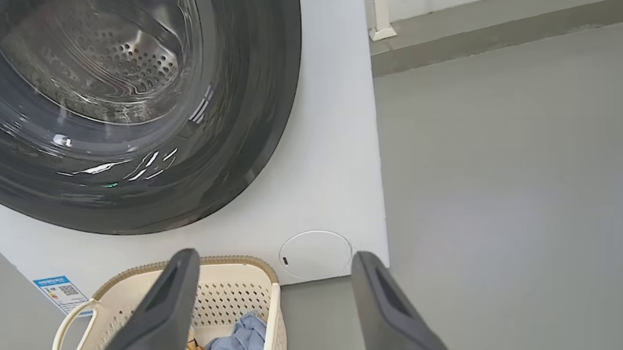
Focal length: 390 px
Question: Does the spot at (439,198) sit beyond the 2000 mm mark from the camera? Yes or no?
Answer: No

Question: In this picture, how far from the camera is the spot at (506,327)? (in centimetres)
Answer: 49.2

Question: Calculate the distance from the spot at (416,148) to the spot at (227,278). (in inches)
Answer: 20.3

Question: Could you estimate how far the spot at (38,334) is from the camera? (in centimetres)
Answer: 63.0

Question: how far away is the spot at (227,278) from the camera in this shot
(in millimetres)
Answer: 519

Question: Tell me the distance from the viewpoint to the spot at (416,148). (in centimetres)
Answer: 85.6

